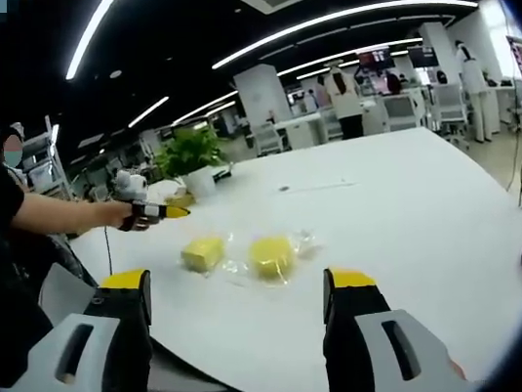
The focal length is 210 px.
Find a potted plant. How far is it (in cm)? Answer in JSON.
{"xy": [187, 155], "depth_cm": 88.7}
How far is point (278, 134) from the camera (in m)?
3.530
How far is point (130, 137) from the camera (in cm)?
508.1
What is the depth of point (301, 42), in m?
4.254
